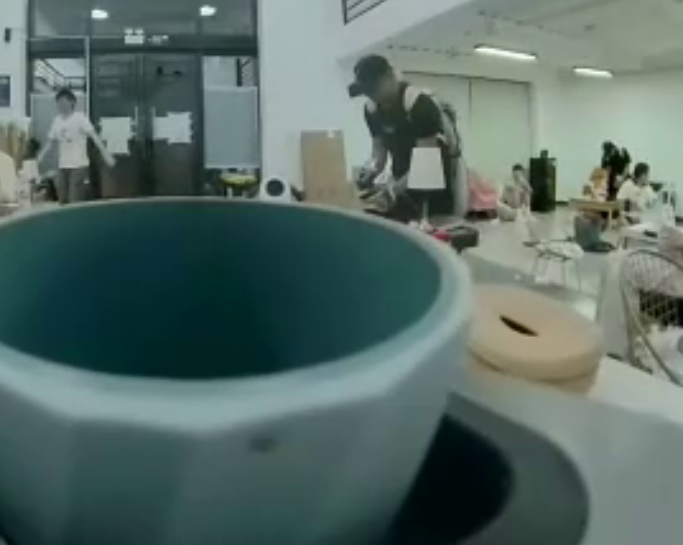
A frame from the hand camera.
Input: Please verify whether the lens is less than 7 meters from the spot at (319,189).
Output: Yes.
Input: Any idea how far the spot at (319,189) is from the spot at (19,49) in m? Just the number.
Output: 4.84
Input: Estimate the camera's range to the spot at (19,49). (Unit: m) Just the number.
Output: 3.33
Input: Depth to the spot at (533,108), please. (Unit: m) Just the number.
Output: 6.80
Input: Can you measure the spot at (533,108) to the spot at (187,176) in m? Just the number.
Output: 6.20
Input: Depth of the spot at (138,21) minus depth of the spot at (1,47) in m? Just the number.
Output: 1.05
